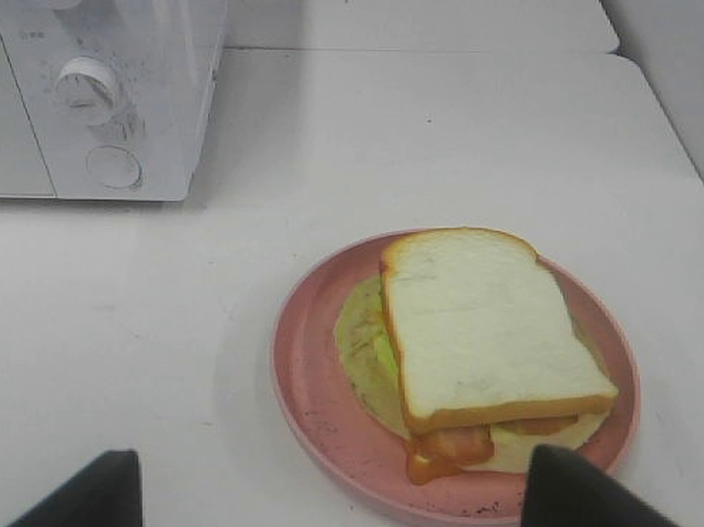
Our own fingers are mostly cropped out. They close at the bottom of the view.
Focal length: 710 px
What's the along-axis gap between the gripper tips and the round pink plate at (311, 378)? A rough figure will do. Measured along the approach axis, the fingertips are short of the round pink plate at (311, 378) by 11 inches.
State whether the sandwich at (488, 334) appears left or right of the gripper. In the photo, the sandwich at (488, 334) is found to the right of the gripper.
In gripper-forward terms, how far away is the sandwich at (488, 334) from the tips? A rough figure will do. To be level with the sandwich at (488, 334), the gripper must still advance 10 inches.
